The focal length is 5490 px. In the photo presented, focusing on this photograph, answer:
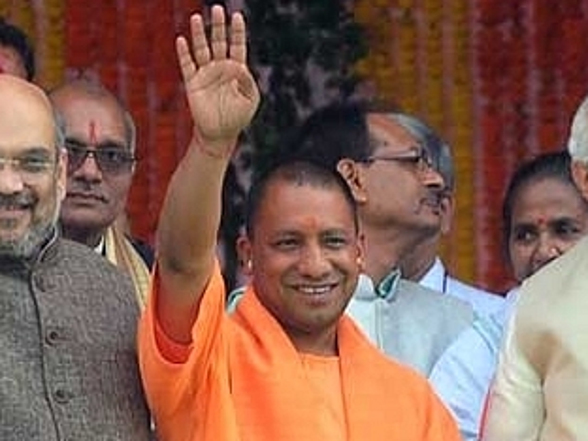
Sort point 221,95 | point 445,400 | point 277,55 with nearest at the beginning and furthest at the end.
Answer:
point 221,95, point 445,400, point 277,55

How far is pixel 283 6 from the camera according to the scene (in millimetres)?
16834

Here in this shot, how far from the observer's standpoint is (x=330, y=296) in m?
10.6

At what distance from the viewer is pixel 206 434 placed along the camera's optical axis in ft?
33.5

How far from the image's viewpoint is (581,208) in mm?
12924

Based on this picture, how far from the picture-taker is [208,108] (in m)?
9.89

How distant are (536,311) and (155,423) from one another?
2.86ft

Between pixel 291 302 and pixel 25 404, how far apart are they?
2.86ft

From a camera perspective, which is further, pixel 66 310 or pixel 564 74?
pixel 564 74

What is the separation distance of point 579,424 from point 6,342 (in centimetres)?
116

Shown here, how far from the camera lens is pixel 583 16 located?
17.0 meters

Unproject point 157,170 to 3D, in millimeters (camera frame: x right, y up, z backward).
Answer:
(-416, 152, -16741)

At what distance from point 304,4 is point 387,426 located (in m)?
6.38

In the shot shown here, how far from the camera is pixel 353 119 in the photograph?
13.5m

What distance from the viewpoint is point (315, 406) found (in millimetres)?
10459

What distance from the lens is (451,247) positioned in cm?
1684

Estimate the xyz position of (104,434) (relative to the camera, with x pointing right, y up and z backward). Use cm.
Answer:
(-35, -39, -1009)

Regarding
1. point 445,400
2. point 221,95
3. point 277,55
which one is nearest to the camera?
point 221,95

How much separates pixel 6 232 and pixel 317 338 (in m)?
0.89

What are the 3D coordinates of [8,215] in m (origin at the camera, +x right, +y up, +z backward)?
(-0.53, 0.01, -10.13)

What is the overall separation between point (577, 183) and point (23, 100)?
141cm

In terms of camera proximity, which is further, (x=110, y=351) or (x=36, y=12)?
(x=36, y=12)

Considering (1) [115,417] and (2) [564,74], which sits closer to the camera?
(1) [115,417]
